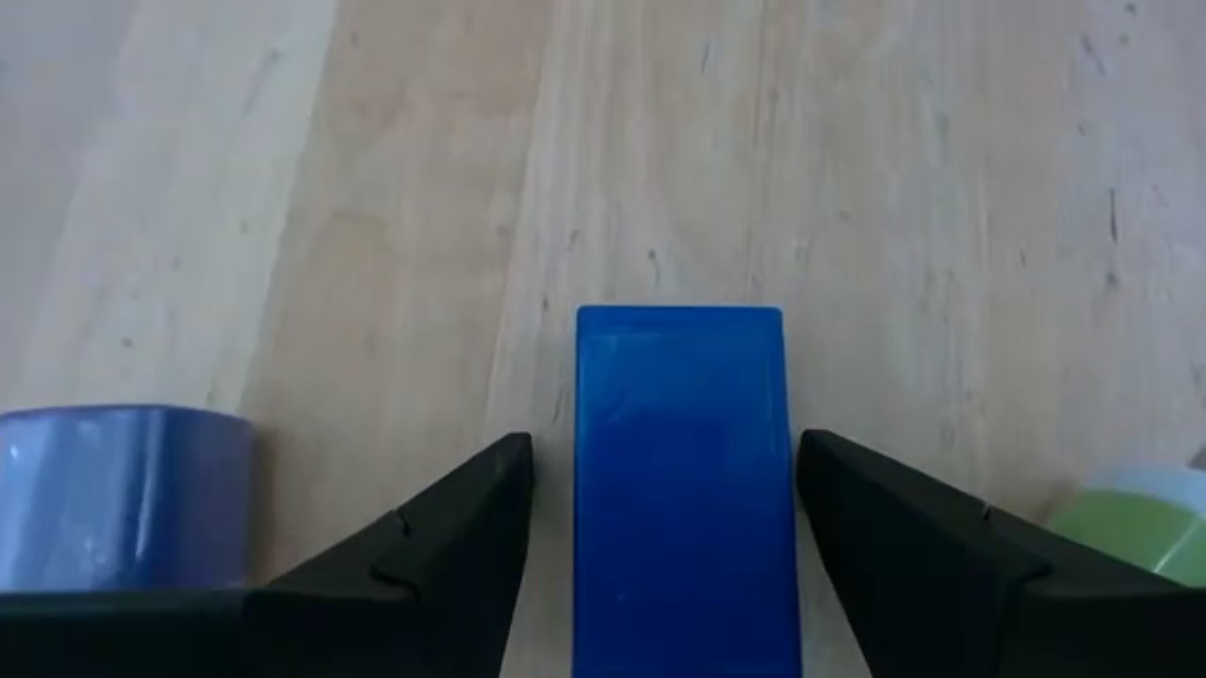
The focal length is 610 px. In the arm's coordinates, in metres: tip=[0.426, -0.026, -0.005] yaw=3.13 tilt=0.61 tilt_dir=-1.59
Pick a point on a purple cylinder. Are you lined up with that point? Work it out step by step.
Purple cylinder: pixel (121, 494)
Spot straight below the gripper: (664, 451)
Error right in the image ~ -0.076 m
Error up in the image ~ -0.008 m
Image right, in the arm's axes = (cos(yaw), sin(yaw)) = (cos(3.13), sin(3.13)) = (-1.000, 0.012)
Image up, in the arm's axes = (-sin(yaw), cos(yaw)) = (-0.012, -1.000)
Move = error right * image right + error up * image up = -0.076 * (-1.000, 0.012) + (-0.008) * (-0.012, -1.000) = (0.076, 0.007) m
Goal = tip + move = (0.426, -0.026) + (0.076, 0.007) = (0.502, -0.019) m
Distance to move = sqrt(0.076**2 + 0.007**2) = 0.076 m
Lined up (within 0.02 m)? 0.076 >= 0.02, so no
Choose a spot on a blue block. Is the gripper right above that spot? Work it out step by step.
Blue block: pixel (681, 479)
Spot straight below the gripper: (664, 451)
Error right in the image ~ 0.001 m
Error up in the image ~ -0.005 m
Image right, in the arm's axes = (cos(yaw), sin(yaw)) = (cos(3.13), sin(3.13)) = (-1.000, 0.012)
Image up, in the arm's axes = (-sin(yaw), cos(yaw)) = (-0.012, -1.000)
Move = error right * image right + error up * image up = 0.001 * (-1.000, 0.012) + (-0.005) * (-0.012, -1.000) = (-0.001, 0.005) m
Goal = tip + move = (0.426, -0.026) + (-0.001, 0.005) = (0.425, -0.021) m
Distance to move = sqrt((-0.001)**2 + 0.005**2) = 0.005 m
Lined up (within 0.02 m)? 0.005 < 0.02, so yes
